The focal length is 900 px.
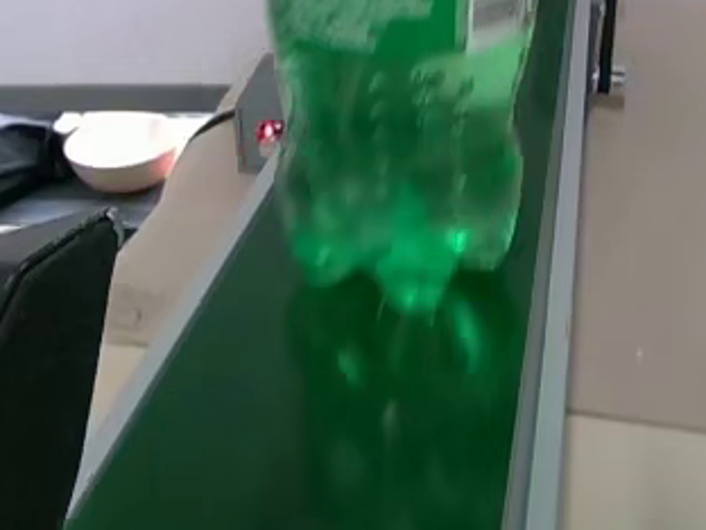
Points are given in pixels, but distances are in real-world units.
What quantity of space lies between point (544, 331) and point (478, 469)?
0.051 meters

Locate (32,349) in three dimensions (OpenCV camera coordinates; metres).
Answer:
(-0.027, 0.007, 0.077)

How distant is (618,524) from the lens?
10.12 inches

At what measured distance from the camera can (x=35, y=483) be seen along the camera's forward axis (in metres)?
0.078

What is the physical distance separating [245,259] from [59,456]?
0.163 metres

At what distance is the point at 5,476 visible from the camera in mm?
71

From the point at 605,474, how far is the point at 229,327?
12.6 centimetres

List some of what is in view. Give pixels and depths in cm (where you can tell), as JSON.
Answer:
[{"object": "conveyor", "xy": [369, 490]}, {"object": "bottle", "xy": [403, 14], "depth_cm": 18.4}]

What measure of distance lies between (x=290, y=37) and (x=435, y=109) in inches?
1.45

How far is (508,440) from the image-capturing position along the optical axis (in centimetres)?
19.0

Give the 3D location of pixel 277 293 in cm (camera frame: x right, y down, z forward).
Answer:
(-2.0, 0.7, 23.5)

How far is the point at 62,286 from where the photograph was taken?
0.277 ft

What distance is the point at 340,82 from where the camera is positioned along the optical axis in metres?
0.198

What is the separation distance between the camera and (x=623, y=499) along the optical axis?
0.867 ft

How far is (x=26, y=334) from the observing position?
7.5cm
